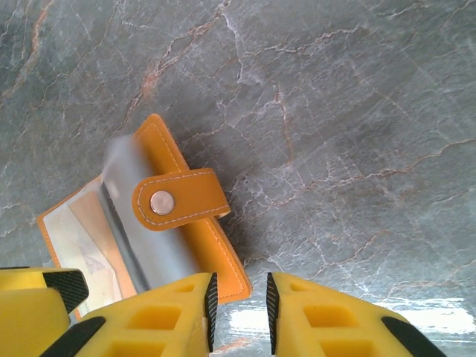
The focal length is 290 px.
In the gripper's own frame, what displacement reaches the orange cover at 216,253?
left by 1.4 cm, down by 3.2 cm, forward by 5.3 cm

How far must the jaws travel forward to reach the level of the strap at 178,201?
4.6 cm

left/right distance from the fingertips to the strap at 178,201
left by 2.9 cm

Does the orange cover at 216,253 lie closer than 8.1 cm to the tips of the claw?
yes

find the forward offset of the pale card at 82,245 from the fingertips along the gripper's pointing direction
8.9 cm

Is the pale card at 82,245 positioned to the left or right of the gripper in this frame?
left

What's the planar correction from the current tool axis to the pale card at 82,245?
left by 11.0 cm, down by 5.8 cm

